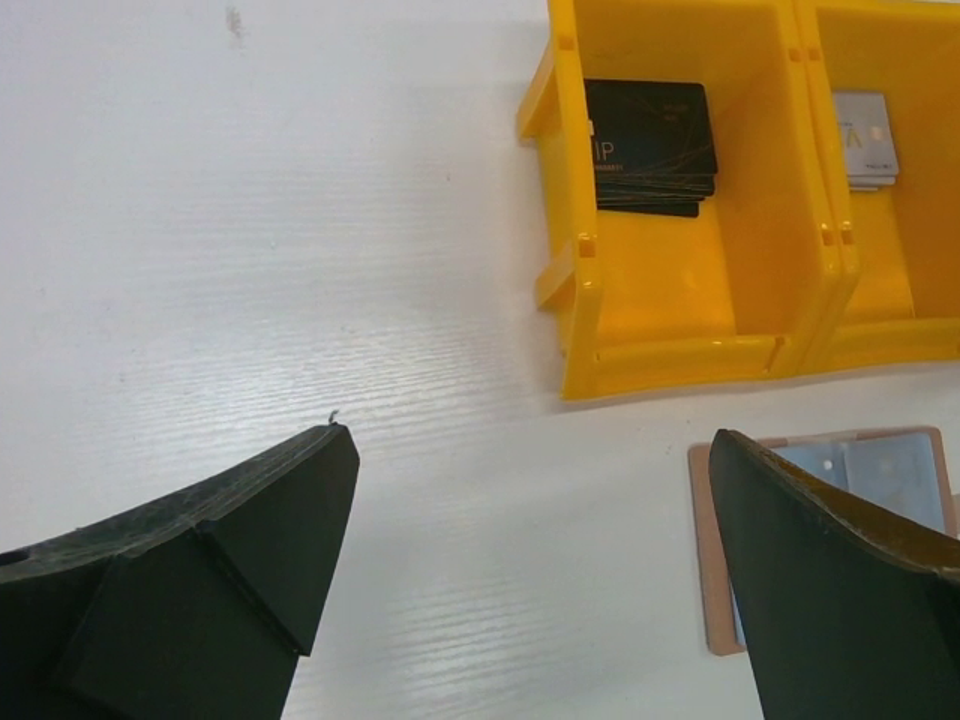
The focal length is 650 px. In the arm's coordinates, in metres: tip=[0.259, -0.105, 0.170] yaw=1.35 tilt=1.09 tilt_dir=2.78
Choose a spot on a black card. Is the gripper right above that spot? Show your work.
Black card: pixel (650, 135)
Where the gripper would land: (459, 462)
Gap right in the picture ≈ 0.094 m
Gap up in the picture ≈ 0.171 m
Picture right, in the arm's axes = (cos(yaw), sin(yaw)) = (cos(1.35), sin(1.35)) = (0.219, 0.976)
Picture up, in the arm's axes = (-sin(yaw), cos(yaw)) = (-0.976, 0.219)
Move = gap right × picture right + gap up × picture up = 0.094 × (0.219, 0.976) + 0.171 × (-0.976, 0.219) = (-0.146, 0.129) m
Goal = tip + move = (0.259, -0.105) + (-0.146, 0.129) = (0.113, 0.024) m
Length of the move = √((-0.146)² + 0.129²) = 0.195 m
Lined up (within 0.02 m)? 0.195 ≥ 0.02, so no
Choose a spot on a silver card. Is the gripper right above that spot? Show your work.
Silver card: pixel (866, 135)
Where the gripper would land: (459, 462)
Gap right in the picture ≈ 0.231 m
Gap up in the picture ≈ 0.191 m
Picture right, in the arm's axes = (cos(yaw), sin(yaw)) = (cos(1.35), sin(1.35)) = (0.219, 0.976)
Picture up, in the arm's axes = (-sin(yaw), cos(yaw)) = (-0.976, 0.219)
Move = gap right × picture right + gap up × picture up = 0.231 × (0.219, 0.976) + 0.191 × (-0.976, 0.219) = (-0.136, 0.267) m
Goal = tip + move = (0.259, -0.105) + (-0.136, 0.267) = (0.123, 0.162) m
Length of the move = √((-0.136)² + 0.267²) = 0.300 m
Lined up (within 0.02 m)? 0.300 ≥ 0.02, so no
